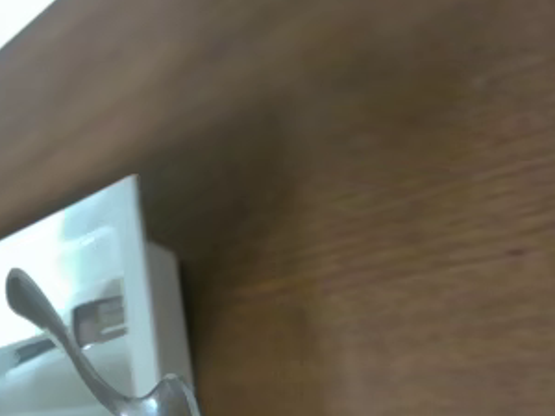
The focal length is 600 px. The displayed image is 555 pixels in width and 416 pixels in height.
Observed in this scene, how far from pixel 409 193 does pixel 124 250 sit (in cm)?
13.0

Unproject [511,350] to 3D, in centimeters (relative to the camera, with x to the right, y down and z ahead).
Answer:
(8.2, 5.1, 21.9)

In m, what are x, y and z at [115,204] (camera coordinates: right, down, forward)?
(-0.078, -0.002, 0.284)

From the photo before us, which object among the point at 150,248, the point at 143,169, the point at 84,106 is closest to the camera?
the point at 150,248

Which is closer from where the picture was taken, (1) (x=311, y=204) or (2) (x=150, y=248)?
(1) (x=311, y=204)

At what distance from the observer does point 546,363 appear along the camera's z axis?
0.213 m

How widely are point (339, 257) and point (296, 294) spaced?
0.090ft

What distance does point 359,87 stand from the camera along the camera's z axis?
10.66 inches

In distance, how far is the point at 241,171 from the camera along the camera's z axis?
1.001ft

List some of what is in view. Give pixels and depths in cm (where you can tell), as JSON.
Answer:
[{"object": "tray", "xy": [91, 228], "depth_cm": 29.6}, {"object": "spoon", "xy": [148, 415]}]

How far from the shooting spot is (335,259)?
0.266 metres

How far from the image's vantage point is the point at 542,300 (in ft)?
0.709

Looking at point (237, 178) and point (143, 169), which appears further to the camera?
point (143, 169)

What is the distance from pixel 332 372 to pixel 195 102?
0.533 ft

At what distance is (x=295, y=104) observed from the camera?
0.291 m

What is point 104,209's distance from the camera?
28.9cm

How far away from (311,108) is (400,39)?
48 millimetres

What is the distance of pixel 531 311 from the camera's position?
0.218 m
